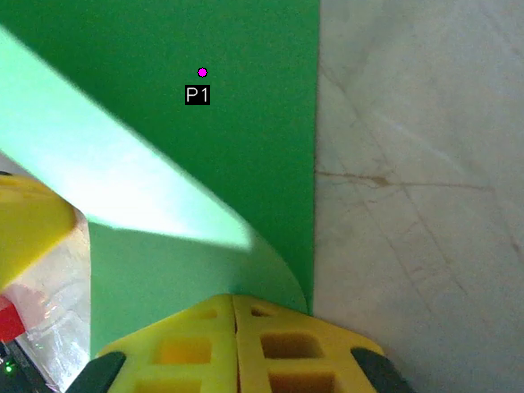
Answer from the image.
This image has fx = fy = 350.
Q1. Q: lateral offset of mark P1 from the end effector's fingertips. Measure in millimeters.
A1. Left by 8 mm

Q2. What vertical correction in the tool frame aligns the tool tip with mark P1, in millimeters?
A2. Up by 61 mm

